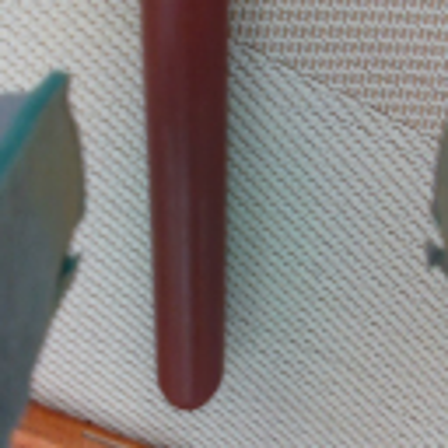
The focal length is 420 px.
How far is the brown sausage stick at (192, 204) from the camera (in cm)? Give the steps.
Physical span ≈ 1.8 cm
Edge pixels: (152, 204), (222, 204)
Span in the image = 222 − 152 = 70 px
Distance = focal length × physical span / span in the image = 420 × 1.8 / 70 = 10.8 cm
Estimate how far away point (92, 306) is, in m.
0.145
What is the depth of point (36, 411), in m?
0.160
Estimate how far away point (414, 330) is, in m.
0.127
